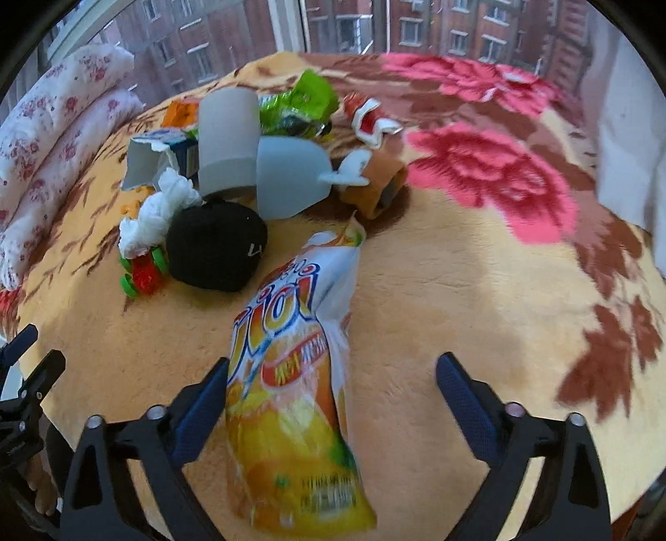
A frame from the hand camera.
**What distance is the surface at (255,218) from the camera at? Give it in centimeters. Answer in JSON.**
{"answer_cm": 15.1}

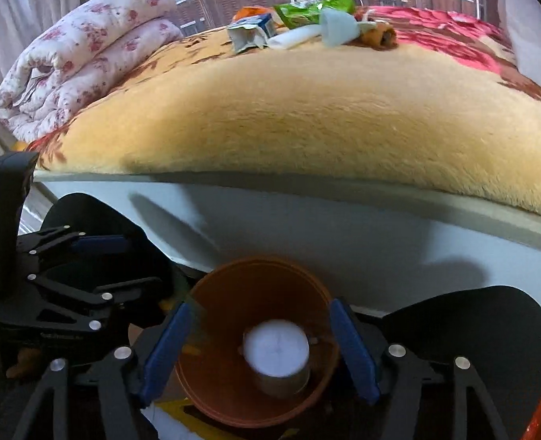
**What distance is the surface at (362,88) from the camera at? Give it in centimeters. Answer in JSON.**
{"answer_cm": 12.7}

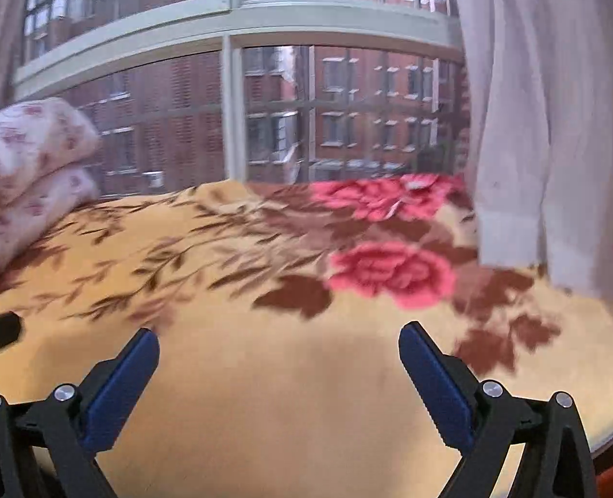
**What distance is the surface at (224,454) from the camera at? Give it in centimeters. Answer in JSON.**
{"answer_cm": 17.2}

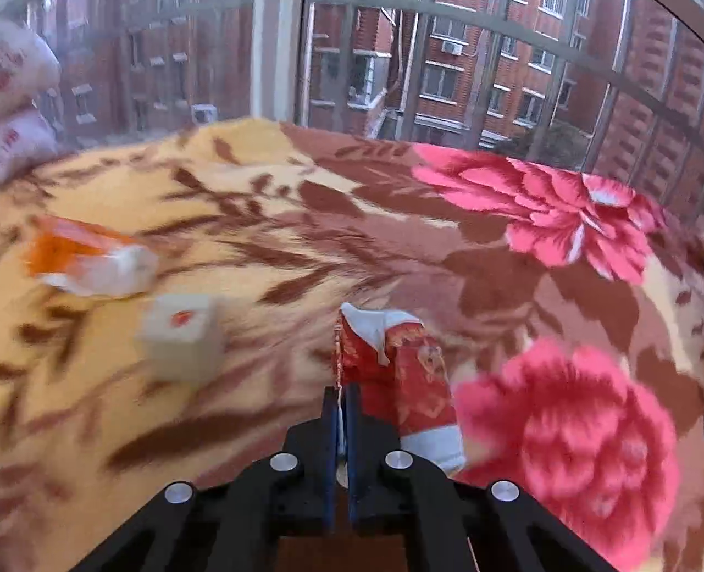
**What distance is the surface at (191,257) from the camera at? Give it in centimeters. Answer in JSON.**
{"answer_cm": 23.3}

